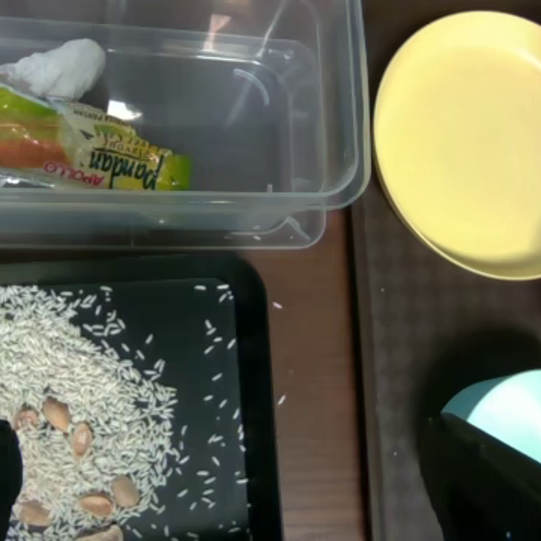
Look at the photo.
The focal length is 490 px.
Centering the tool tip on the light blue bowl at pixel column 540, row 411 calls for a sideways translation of 8.2 inches to the right.
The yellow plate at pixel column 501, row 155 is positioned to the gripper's right.
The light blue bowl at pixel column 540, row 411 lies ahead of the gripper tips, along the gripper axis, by 6.6 inches.
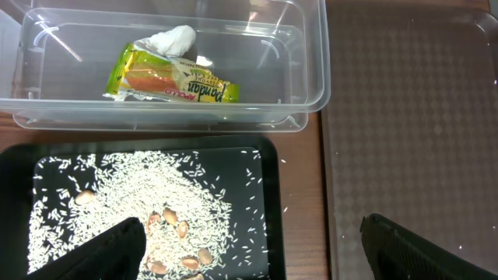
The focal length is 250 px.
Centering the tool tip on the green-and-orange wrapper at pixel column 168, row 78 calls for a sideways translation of 3.5 inches to the left.
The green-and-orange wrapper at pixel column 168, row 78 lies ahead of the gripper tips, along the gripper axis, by 8.0 inches.
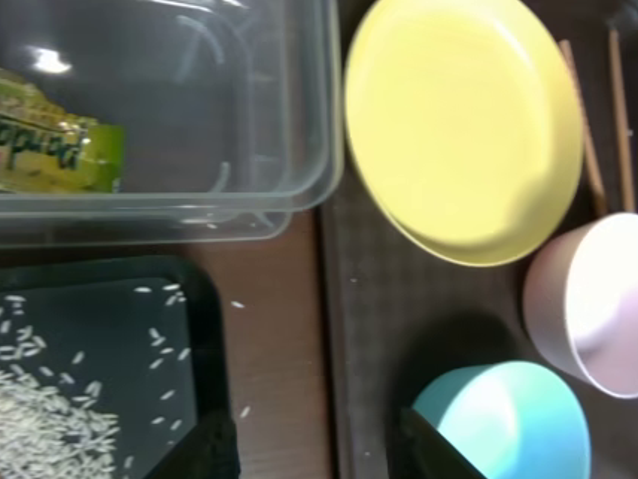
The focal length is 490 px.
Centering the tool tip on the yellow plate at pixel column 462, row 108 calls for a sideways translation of 4.1 inches to the right.
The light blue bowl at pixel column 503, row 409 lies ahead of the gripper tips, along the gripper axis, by 6.8 inches.
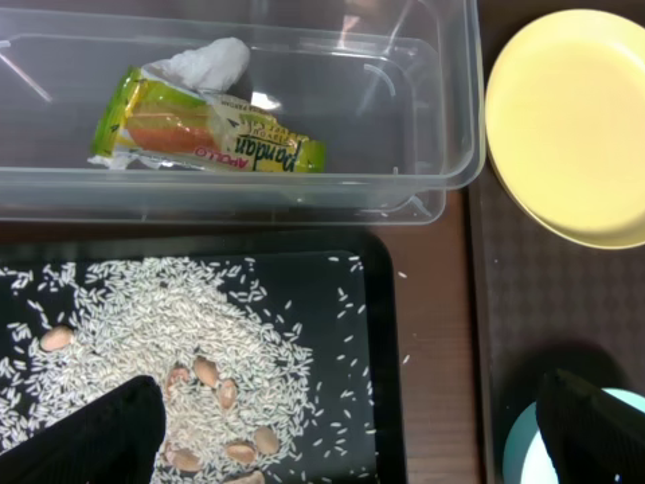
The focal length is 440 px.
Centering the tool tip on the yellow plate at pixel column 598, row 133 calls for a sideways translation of 7.9 inches to the right.
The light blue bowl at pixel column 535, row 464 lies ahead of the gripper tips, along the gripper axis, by 4.9 inches.
